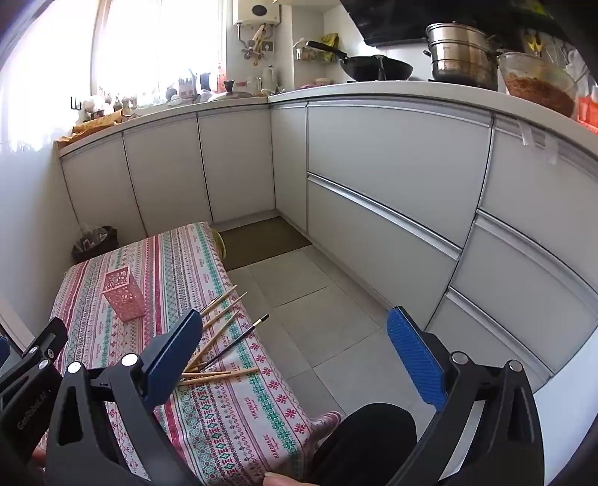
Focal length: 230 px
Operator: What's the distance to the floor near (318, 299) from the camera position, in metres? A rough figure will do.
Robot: 0.90 m
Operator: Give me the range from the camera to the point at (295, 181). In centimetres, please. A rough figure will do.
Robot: 111 cm
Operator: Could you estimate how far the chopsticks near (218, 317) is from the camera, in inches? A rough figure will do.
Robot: 17 in
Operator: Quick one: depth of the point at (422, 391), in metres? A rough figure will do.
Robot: 0.07 m
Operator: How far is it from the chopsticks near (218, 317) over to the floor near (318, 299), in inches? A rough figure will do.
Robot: 21 in
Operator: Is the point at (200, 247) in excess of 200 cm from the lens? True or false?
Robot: false
